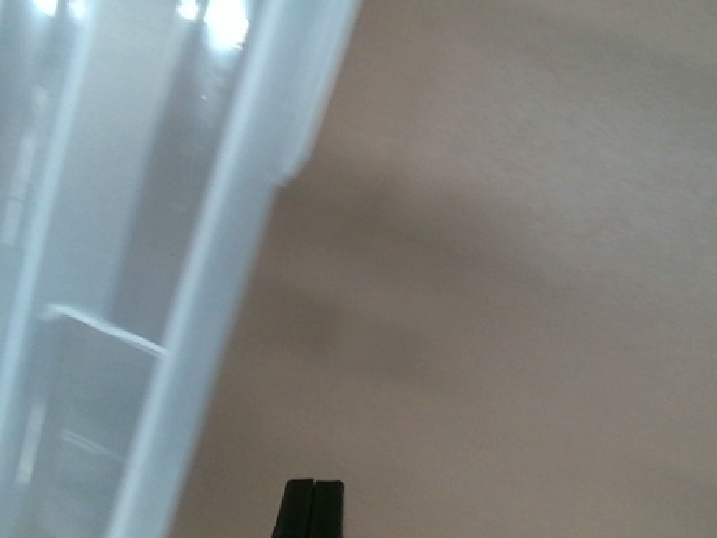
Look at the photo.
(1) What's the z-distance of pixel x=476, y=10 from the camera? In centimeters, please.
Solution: 29.0 cm
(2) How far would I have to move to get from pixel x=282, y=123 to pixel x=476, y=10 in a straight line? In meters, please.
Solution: 0.177 m
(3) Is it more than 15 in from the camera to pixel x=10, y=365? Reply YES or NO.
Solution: NO
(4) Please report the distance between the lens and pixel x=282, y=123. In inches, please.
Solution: 6.1 in
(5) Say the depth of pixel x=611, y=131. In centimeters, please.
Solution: 28.3 cm
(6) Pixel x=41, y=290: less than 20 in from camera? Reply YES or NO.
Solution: YES
